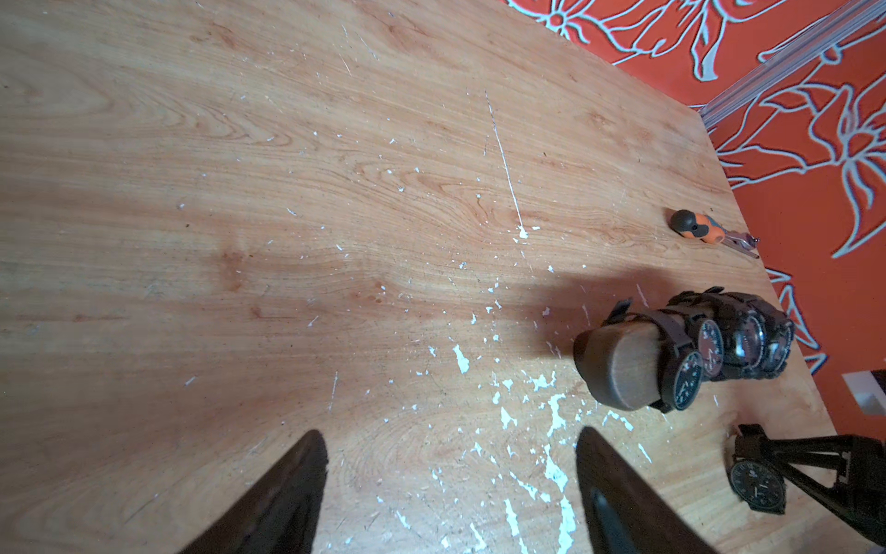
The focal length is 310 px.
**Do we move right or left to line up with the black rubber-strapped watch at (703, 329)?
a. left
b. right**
b

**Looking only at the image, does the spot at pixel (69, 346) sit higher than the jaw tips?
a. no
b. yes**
b

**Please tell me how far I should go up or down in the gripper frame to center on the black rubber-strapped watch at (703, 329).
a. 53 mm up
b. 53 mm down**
b

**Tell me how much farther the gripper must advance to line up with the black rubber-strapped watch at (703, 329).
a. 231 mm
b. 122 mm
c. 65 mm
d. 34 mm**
b

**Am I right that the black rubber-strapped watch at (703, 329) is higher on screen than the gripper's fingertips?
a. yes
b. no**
a

